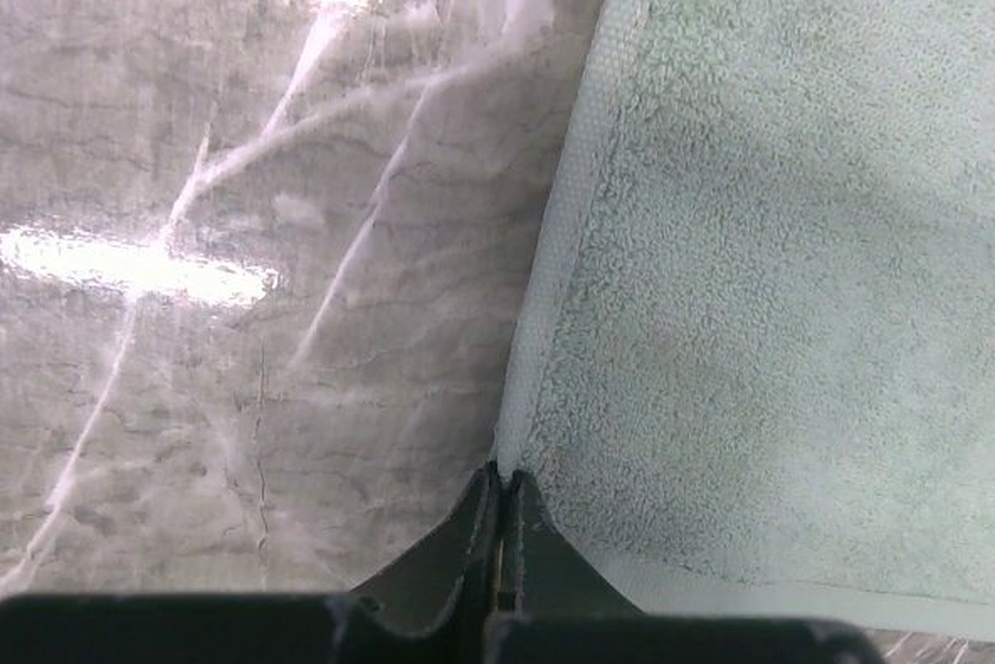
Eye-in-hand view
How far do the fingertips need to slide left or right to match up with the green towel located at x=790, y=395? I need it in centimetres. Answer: 6.6 centimetres to the right
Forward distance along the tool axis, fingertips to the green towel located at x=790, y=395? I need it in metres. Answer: 0.021 metres
